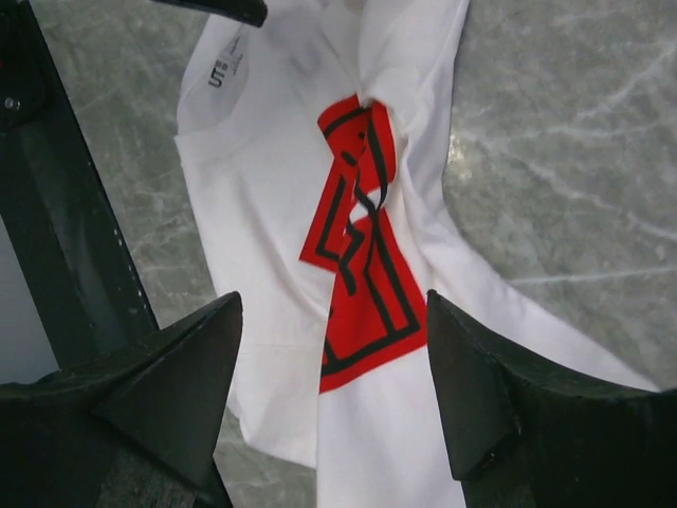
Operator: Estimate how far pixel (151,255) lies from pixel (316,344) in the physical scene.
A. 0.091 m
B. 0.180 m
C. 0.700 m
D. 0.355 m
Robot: B.
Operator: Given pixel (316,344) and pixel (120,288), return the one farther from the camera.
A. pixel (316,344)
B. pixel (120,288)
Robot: B.
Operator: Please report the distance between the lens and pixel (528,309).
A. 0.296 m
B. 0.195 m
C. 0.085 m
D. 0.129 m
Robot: A.
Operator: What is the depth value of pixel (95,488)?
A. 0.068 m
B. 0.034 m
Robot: A.
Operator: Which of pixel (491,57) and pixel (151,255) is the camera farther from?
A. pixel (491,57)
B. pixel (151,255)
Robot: B.
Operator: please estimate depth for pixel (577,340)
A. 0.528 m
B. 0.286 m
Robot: B.
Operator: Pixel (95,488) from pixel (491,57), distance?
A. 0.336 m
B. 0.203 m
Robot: A.
